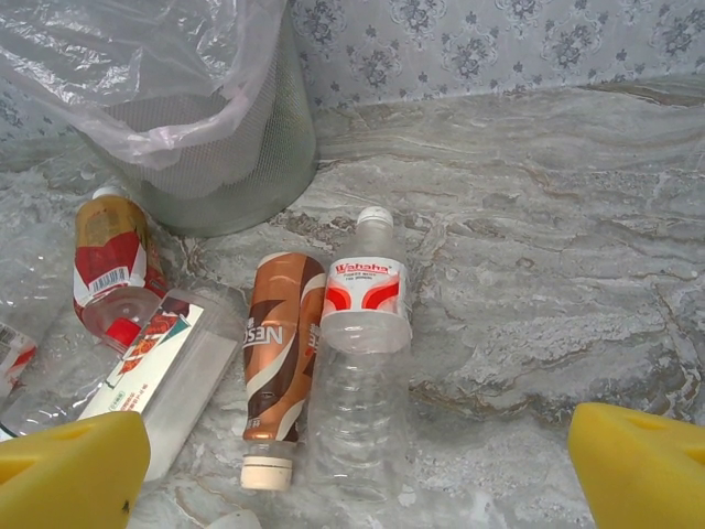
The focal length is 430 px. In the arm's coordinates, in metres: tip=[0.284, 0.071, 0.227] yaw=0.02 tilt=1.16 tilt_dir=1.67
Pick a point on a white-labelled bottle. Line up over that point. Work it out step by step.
White-labelled bottle: at (356, 462)
Spot straight below the gripper: below the image
Gap right in the image ≈ -0.039 m
Gap up in the image ≈ 0.055 m
Image right, in the arm's axes = (cos(yaw), sin(yaw)) = (cos(0.02), sin(0.02)) = (1.000, 0.020)
Image up, in the arm's axes = (-sin(yaw), cos(yaw)) = (-0.020, 1.000)
Move = gap right × image right + gap up × image up = -0.039 × (1.000, 0.020) + 0.055 × (-0.020, 1.000) = (-0.040, 0.054) m
Goal = tip + move = (0.284, 0.071) + (-0.040, 0.054) = (0.244, 0.125) m
Length of the move = √((-0.040)² + 0.054²) = 0.067 m
Already lined up (within 0.02 m)? 0.067 ≥ 0.02, so no
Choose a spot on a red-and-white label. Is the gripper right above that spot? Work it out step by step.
Red-and-white label: at (364, 283)
Spot straight below the gripper: below the image
Gap right in the image ≈ -0.020 m
Gap up in the image ≈ 0.155 m
Image right, in the arm's axes = (cos(yaw), sin(yaw)) = (cos(0.02), sin(0.02)) = (1.000, 0.020)
Image up, in the arm's axes = (-sin(yaw), cos(yaw)) = (-0.020, 1.000)
Move = gap right × image right + gap up × image up = -0.020 × (1.000, 0.020) + 0.155 × (-0.020, 1.000) = (-0.023, 0.155) m
Goal = tip + move = (0.284, 0.071) + (-0.023, 0.155) = (0.261, 0.226) m
Length of the move = √((-0.023)² + 0.155²) = 0.157 m
Lined up (within 0.02 m)? 0.157 ≥ 0.02, so no
